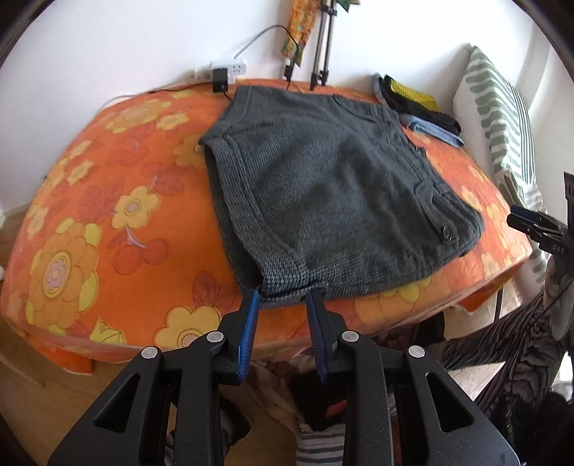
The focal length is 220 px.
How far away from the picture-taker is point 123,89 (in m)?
0.417

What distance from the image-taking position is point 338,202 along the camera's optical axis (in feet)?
0.731

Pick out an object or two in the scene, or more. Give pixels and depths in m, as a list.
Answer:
- pants (323,186): 0.244 m
- table (108,201): 0.223 m

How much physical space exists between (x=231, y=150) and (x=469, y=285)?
0.353 meters

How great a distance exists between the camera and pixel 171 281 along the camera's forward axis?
0.582ft

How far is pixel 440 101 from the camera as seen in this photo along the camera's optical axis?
58.9 cm

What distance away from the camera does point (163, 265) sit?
18.5cm

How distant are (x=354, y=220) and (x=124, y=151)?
37.5 centimetres

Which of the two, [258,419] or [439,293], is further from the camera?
[258,419]

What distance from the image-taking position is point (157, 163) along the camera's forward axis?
10.49 inches

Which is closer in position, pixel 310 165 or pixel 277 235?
pixel 277 235

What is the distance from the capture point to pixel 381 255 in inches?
7.60

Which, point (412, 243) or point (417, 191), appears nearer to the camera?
point (412, 243)

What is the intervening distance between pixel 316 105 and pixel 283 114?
0.093m

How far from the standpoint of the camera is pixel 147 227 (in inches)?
8.15

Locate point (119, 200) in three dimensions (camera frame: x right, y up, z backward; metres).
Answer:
(-0.211, 0.047, -0.224)

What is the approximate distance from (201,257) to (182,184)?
4.27 inches

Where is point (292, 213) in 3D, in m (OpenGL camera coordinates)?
(0.009, 0.023, -0.212)
